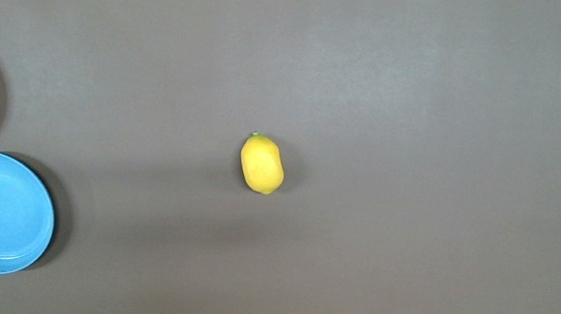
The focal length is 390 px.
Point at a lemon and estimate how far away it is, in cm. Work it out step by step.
Pixel: (263, 173)
Endpoints: (255, 132), (268, 194)
Apparent size = √((268 − 255)² + (194 − 132)²) = 63 px
Actual size ≈ 9.4 cm
Distance from the camera = focal length × actual size / apparent size = 390 × 9.4 / 63 = 58.2 cm
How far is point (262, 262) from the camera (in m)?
0.642
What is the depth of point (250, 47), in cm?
58.0
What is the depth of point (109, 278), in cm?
65.0
